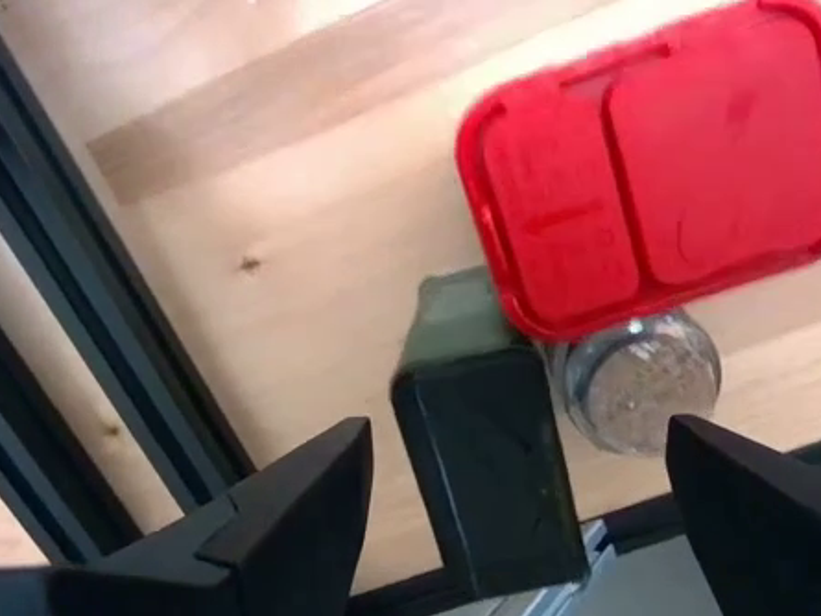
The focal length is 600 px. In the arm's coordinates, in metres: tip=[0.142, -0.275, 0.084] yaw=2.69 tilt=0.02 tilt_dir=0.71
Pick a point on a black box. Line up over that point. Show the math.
Black box: at (482, 452)
Going straight down, the gripper lands at: (509, 406)
Error right in the image ~ -0.006 m
Error up in the image ~ -0.012 m
Image right, in the arm's axes = (cos(yaw), sin(yaw)) = (cos(2.69), sin(2.69)) = (-0.900, 0.436)
Image up, in the arm's axes = (-sin(yaw), cos(yaw)) = (-0.436, -0.900)
Move = error right * image right + error up * image up = -0.006 * (-0.900, 0.436) + (-0.012) * (-0.436, -0.900) = (0.011, 0.008) m
Goal = tip + move = (0.142, -0.275) + (0.011, 0.008) = (0.153, -0.267) m
Distance to move = sqrt(0.011**2 + 0.008**2) = 0.014 m
Lined up before moving (within 0.02 m)? 0.014 < 0.02, so yes
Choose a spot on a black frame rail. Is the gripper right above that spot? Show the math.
Black frame rail: at (111, 318)
Going straight down, the gripper lands at: (509, 406)
Error right in the image ~ -0.118 m
Error up in the image ~ -0.003 m
Image right, in the arm's axes = (cos(yaw), sin(yaw)) = (cos(2.69), sin(2.69)) = (-0.900, 0.436)
Image up, in the arm's axes = (-sin(yaw), cos(yaw)) = (-0.436, -0.900)
Move = error right * image right + error up * image up = -0.118 * (-0.900, 0.436) + (-0.003) * (-0.436, -0.900) = (0.108, -0.049) m
Goal = tip + move = (0.142, -0.275) + (0.108, -0.049) = (0.250, -0.324) m
Distance to move = sqrt(0.108**2 + (-0.049)**2) = 0.119 m
Lined up (within 0.02 m)? 0.119 >= 0.02, so no
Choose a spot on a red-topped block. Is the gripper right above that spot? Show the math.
Red-topped block: at (657, 157)
Going straight down, the gripper lands at: (509, 406)
Error right in the image ~ 0.024 m
Error up in the image ~ 0.048 m
Image right, in the arm's axes = (cos(yaw), sin(yaw)) = (cos(2.69), sin(2.69)) = (-0.900, 0.436)
Image up, in the arm's axes = (-sin(yaw), cos(yaw)) = (-0.436, -0.900)
Move = error right * image right + error up * image up = 0.024 * (-0.900, 0.436) + 0.048 * (-0.436, -0.900) = (-0.043, -0.033) m
Goal = tip + move = (0.142, -0.275) + (-0.043, -0.033) = (0.099, -0.308) m
Distance to move = sqrt((-0.043)**2 + (-0.033)**2) = 0.054 m
Lined up (within 0.02 m)? 0.054 >= 0.02, so no
